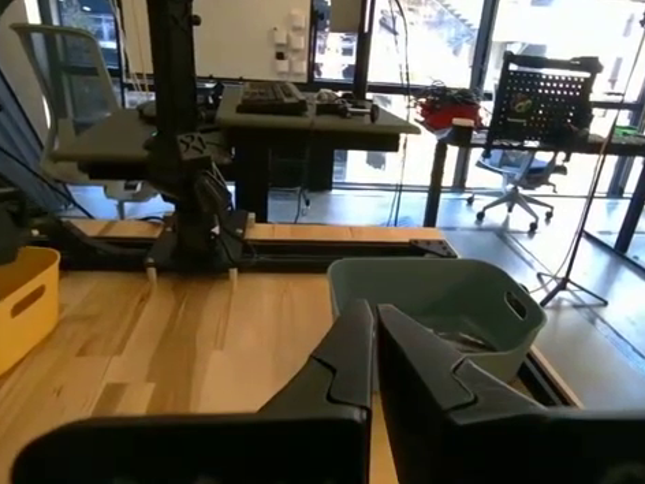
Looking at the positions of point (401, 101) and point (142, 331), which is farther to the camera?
point (401, 101)

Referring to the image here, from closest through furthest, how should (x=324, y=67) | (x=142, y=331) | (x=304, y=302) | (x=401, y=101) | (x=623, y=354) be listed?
(x=142, y=331) < (x=304, y=302) < (x=623, y=354) < (x=324, y=67) < (x=401, y=101)

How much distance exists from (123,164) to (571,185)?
3442 mm

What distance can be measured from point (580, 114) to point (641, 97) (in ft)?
6.119

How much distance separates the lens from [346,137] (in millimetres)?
984

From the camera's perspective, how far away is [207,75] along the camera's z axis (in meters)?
2.926

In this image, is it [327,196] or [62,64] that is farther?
[327,196]

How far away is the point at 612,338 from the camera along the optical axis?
6.621 feet

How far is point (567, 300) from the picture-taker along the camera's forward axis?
231.5cm

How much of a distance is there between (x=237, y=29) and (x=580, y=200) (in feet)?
9.366

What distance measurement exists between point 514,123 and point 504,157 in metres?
1.192

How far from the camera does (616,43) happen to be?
3.172 meters

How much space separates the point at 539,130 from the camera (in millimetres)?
2107

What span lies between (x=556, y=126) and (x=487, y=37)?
146.1 cm

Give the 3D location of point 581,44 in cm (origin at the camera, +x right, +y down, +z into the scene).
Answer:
(192.6, -146.9, 318.7)

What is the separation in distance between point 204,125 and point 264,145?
391 mm

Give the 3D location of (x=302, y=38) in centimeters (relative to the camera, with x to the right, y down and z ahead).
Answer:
(-12.7, -132.8, 289.7)

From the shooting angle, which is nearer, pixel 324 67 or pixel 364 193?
pixel 324 67

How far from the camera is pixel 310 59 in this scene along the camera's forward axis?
295.5cm

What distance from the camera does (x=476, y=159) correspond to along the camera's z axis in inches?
135.83

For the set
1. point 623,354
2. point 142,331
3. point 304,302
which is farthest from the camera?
point 623,354

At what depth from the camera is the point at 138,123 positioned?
1.182m

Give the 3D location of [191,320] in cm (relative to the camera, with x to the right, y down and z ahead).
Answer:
(-14.9, 9.0, 51.4)
